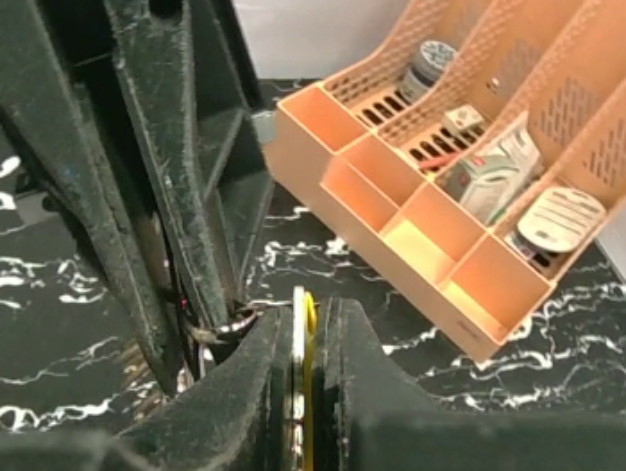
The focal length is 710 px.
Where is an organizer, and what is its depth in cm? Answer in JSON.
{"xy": [573, 31], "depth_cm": 75.3}
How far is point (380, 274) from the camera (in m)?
0.736
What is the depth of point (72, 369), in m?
0.568
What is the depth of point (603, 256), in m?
0.875
